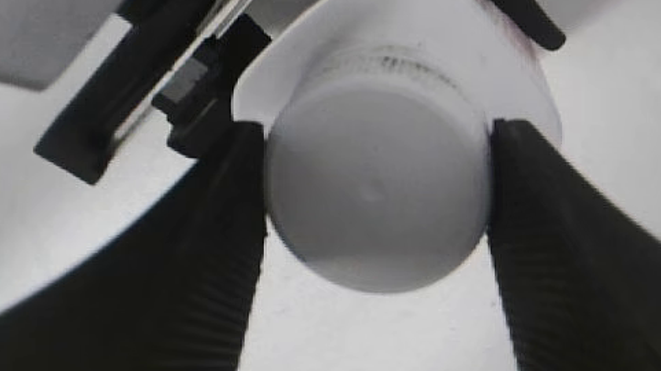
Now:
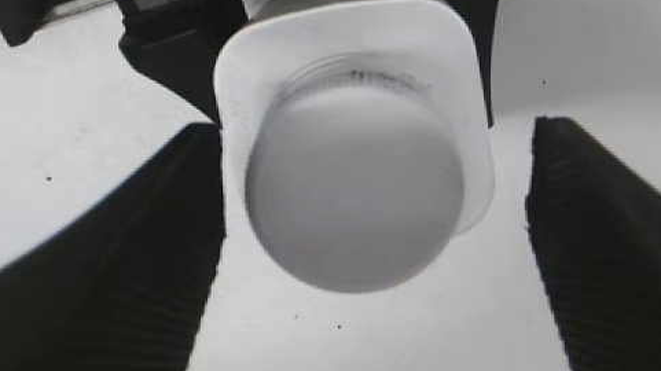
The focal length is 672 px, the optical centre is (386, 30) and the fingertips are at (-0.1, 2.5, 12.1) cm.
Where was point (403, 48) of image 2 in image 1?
[375, 21]
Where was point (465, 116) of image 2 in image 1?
[479, 56]
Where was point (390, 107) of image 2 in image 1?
[365, 92]
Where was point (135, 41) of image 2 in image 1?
[179, 131]
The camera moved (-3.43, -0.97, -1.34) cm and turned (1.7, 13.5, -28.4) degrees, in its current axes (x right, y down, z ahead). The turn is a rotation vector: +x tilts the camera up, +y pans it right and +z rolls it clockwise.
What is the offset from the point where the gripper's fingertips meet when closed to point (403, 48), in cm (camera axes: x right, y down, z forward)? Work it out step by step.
In image 1: (375, 21)
Lens distortion: small
With the camera's turn undone = (375, 21) rotated by (-1.7, -13.5, 28.4) degrees = (221, -3)
Parallax in x = 221 - 403 = -182 px
Pixels from centre = 221 - 386 = -165 px
Depth = (focal length * move right - pixels from centre * move ahead) / parallax = (672 * (-3.43) - (-165) * (-1.34)) / (-182) = (-2304.96 - 221.1) / (-182) = -2526.06 / (-182) = 13.9 cm
Right of the camera = (x - centre x) * depth / focal length = (403 - 386) * 13.9 / 672 = 0.4 cm
Down from the camera = (y - centre y) * depth / focal length = (48 - 30) * 13.9 / 672 = 0.4 cm
Offset = (right, down, depth) - fingertips = (0.4, 0.4, 13.9) - (-0.1, 2.5, 12.1) = (0.5, -2.1, 1.8) cm
Would the fingertips close on that exact spot? no
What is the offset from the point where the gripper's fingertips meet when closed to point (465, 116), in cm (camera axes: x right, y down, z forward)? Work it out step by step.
In image 1: (479, 56)
Lens distortion: small
With the camera's turn undone = (479, 56) rotated by (-1.7, -13.5, 28.4) degrees = (298, 78)
Parallax in x = 298 - 465 = -167 px
Pixels from centre = 298 - 386 = -88 px
Depth = (focal length * move right - pixels from centre * move ahead) / parallax = (672 * (-3.43) - (-88) * (-1.34)) / (-167) = (-2304.96 - 117.92) / (-167) = -2422.88 / (-167) = 14.5 cm
Right of the camera = (x - centre x) * depth / focal length = (465 - 386) * 14.5 / 672 = 1.7 cm
Down from the camera = (y - centre y) * depth / focal length = (116 - 30) * 14.5 / 672 = 1.9 cm
Offset = (right, down, depth) - fingertips = (1.7, 1.9, 14.5) - (-0.1, 2.5, 12.1) = (1.8, -0.6, 2.4) cm
Would the fingertips close on that exact spot? no
